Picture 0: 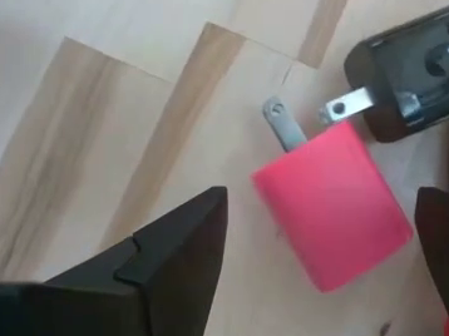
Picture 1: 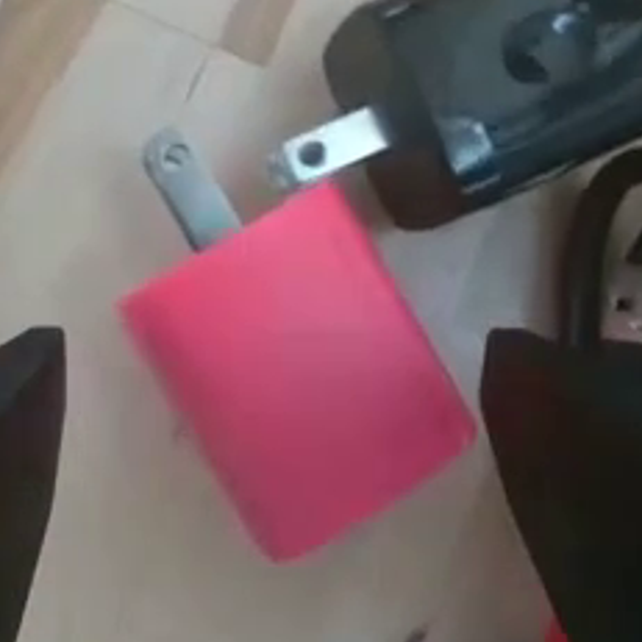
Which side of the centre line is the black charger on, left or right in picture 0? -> right
